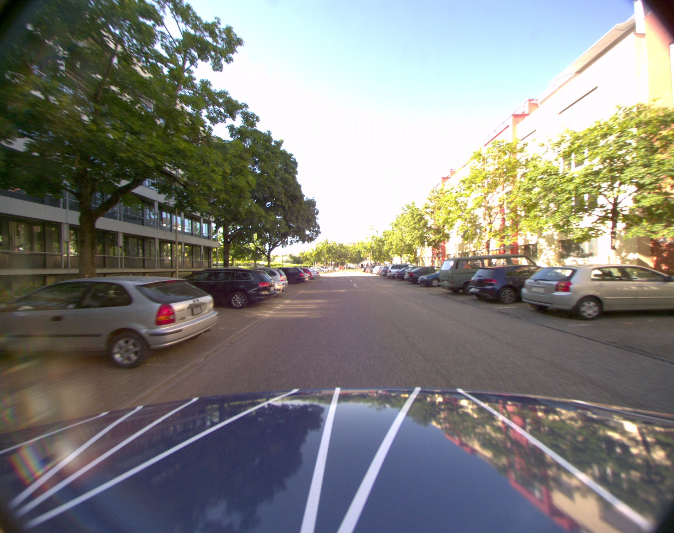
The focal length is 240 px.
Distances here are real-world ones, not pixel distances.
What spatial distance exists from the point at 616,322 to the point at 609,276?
1.23 m

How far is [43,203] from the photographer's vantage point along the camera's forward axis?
48.8 ft

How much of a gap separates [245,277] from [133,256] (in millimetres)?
19647

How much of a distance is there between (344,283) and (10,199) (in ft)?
71.5

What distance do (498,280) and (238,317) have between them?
9.49 meters

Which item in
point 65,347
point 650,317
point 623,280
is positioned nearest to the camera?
point 65,347

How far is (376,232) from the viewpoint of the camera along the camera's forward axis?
58657 mm

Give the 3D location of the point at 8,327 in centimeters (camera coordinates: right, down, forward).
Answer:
(-484, 86, 348)

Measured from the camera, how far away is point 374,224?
2300 inches

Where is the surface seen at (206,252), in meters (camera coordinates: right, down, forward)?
(-18.44, -2.33, 33.13)

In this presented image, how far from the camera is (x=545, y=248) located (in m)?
20.2

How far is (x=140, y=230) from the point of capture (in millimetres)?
20562

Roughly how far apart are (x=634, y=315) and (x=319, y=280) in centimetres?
2346

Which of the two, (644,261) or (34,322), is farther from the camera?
(644,261)

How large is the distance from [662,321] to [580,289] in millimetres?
2595

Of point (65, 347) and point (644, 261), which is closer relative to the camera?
point (65, 347)

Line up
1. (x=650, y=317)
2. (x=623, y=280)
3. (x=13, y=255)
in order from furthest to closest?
(x=13, y=255) → (x=650, y=317) → (x=623, y=280)

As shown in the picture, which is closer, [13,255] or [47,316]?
[47,316]

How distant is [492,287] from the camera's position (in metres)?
8.82

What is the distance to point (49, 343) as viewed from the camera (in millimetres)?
3447

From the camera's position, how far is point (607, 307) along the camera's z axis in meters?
6.07

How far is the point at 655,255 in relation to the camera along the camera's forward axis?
1368 cm

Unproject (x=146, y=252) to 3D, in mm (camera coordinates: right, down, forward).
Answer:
(-18409, -1591, 22717)
